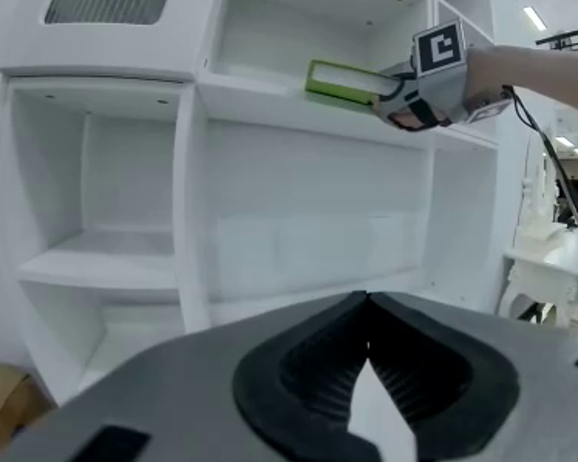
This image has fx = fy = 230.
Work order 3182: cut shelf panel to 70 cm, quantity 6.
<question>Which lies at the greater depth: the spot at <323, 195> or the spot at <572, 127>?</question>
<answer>Between the spot at <323, 195> and the spot at <572, 127>, the object deeper in the scene is the spot at <572, 127>.</answer>
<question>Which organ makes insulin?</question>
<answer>The pancreas</answer>
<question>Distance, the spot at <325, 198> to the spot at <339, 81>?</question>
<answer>As the crow flies, the spot at <325, 198> to the spot at <339, 81> is 0.365 m.</answer>
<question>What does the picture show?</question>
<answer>A hand wearing a grey device with a black-and-white marker holds a green-edged object at a white shelving unit, with a dark gripper in the foreground.</answer>
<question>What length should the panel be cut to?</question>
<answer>The shelf panel should be cut to 70 cm.</answer>
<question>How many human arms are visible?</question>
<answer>One</answer>
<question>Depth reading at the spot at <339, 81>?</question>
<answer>The camera depth at the spot at <339, 81> is 0.263 m.</answer>
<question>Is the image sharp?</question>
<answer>No, it's a bit blurry</answer>
